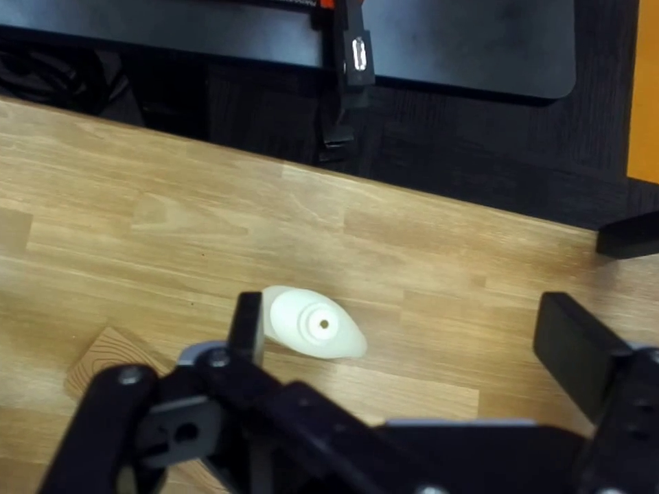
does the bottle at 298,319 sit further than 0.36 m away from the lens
no

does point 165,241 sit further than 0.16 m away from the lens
yes

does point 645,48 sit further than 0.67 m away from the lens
yes

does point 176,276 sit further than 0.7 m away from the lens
no

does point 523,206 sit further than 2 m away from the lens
no

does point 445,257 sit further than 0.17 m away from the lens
yes

